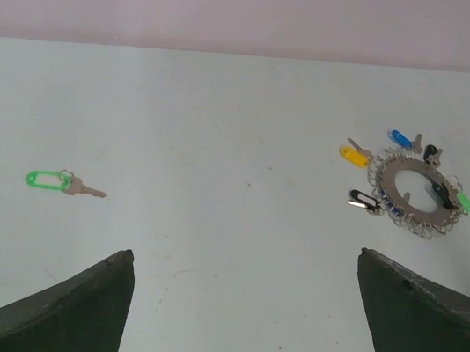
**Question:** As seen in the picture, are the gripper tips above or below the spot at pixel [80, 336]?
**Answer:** The gripper tips appear above the spot at pixel [80, 336] in the picture.

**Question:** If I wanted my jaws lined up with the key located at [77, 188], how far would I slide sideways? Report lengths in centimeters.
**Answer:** From here, 21.0 cm left.

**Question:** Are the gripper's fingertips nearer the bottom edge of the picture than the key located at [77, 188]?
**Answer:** Yes.

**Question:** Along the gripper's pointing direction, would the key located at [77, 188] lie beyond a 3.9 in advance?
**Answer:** Yes

